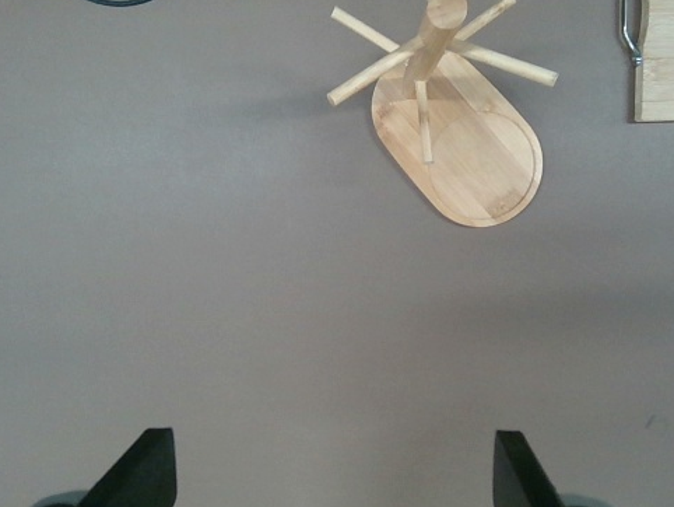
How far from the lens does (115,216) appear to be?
645mm

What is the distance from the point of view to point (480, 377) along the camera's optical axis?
64.2 centimetres

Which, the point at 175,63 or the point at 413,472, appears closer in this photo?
the point at 175,63

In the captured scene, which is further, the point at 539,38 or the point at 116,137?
the point at 116,137

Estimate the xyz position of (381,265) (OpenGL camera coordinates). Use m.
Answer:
(0.052, -0.014, -0.632)

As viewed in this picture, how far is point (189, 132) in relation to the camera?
2.057 ft

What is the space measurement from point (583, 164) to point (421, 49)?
31.4cm

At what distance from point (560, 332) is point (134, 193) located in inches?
20.64

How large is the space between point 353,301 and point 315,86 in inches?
9.83

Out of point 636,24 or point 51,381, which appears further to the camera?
point 51,381

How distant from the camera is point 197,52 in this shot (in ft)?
2.018

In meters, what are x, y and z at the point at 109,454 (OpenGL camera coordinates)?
(-0.281, -0.249, -0.684)

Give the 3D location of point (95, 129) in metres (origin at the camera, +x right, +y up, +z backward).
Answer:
(-0.275, 0.141, -0.633)

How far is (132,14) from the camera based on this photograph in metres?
0.614

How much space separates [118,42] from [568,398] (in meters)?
0.667

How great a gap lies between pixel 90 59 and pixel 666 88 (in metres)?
0.640

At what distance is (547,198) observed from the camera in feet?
2.001

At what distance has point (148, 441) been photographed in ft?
0.467

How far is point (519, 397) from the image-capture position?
0.642 m

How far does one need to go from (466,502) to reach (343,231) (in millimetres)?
370

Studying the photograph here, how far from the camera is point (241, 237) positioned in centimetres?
63.9
